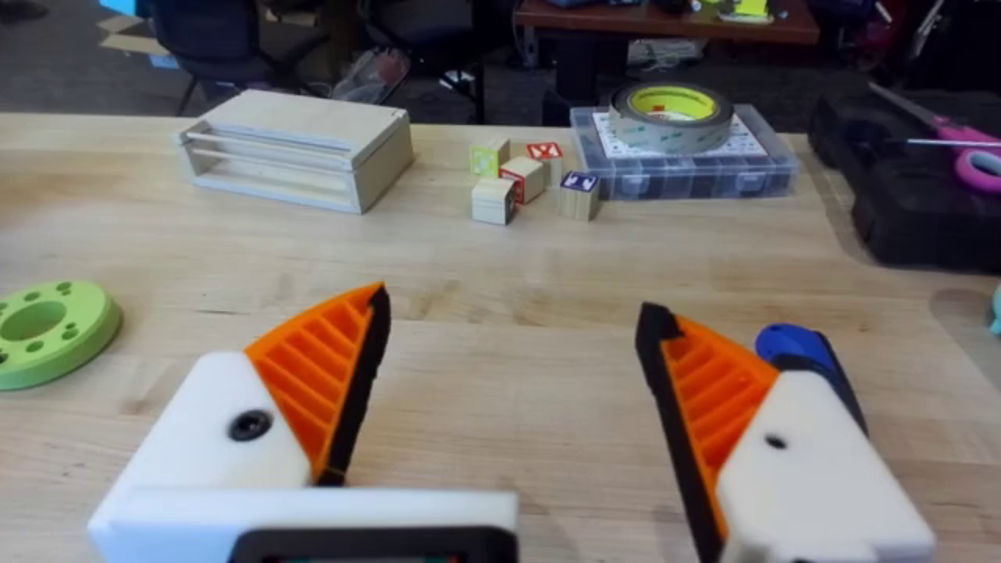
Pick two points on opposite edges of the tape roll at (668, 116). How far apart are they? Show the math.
Physical size: about 10.7 cm
Opposite edges: (610, 118), (731, 118)
Size in the image = 731 - 610 = 121 px
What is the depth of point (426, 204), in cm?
52.3
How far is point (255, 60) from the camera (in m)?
2.013
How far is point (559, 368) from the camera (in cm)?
37.2
